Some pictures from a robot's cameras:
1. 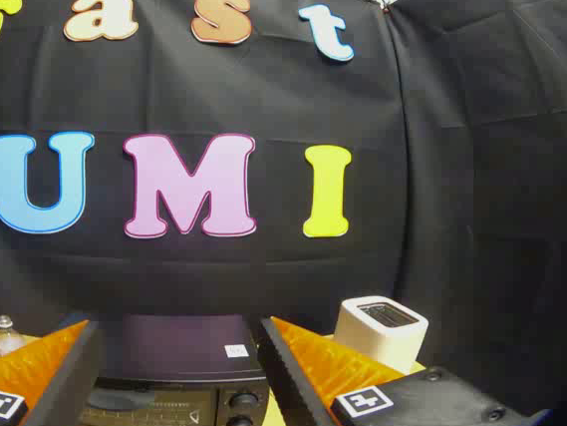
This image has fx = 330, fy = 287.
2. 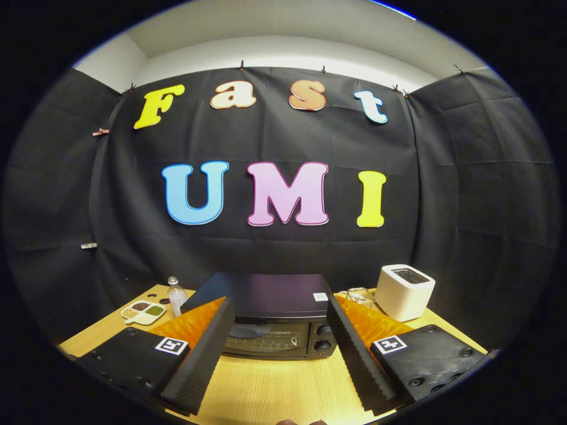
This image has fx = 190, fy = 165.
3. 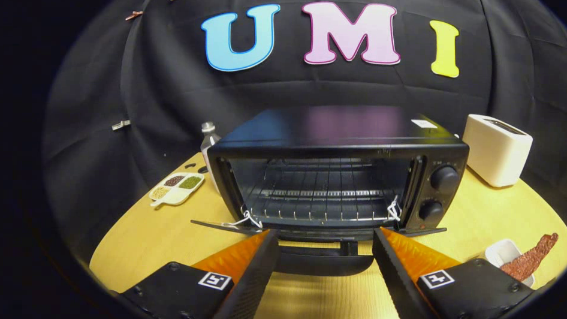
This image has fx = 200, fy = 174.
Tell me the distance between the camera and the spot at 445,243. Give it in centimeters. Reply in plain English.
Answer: 20 cm or so.
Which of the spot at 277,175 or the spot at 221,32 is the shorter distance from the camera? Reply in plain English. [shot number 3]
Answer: the spot at 277,175
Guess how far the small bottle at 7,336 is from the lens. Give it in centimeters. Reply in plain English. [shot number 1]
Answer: That's 38 cm.
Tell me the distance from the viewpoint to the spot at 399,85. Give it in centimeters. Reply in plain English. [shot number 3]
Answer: Close to 58 cm.
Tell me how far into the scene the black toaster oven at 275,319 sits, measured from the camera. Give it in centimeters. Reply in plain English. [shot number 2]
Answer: It's about 29 cm away.
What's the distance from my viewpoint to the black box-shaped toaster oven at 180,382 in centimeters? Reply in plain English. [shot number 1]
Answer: It's roughly 32 cm from the lens.
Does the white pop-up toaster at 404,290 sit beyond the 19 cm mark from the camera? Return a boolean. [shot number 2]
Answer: true
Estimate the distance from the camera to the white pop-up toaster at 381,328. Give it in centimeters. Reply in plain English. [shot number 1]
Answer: Around 55 cm.
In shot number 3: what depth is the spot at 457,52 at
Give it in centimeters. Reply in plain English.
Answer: Its depth is about 44 cm.
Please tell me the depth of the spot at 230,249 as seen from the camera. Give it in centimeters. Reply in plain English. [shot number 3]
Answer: Around 11 cm.
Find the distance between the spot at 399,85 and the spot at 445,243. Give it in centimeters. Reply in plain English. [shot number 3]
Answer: They're about 62 cm apart.
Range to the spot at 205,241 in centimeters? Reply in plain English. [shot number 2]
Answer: Around 79 cm.
